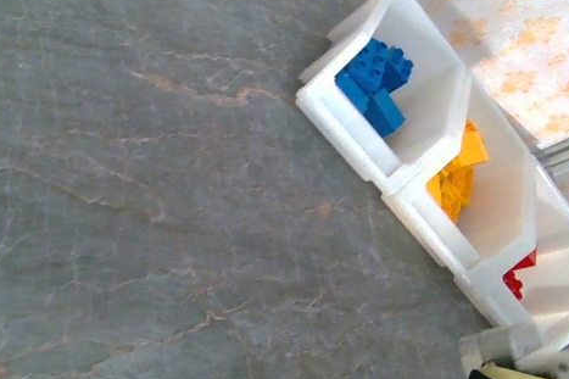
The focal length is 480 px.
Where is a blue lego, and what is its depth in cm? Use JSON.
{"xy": [381, 115], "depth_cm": 44.0}
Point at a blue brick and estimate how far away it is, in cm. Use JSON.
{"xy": [350, 88], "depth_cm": 42.0}
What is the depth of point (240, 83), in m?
0.385
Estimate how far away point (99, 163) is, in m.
0.281
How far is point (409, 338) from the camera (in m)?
0.406
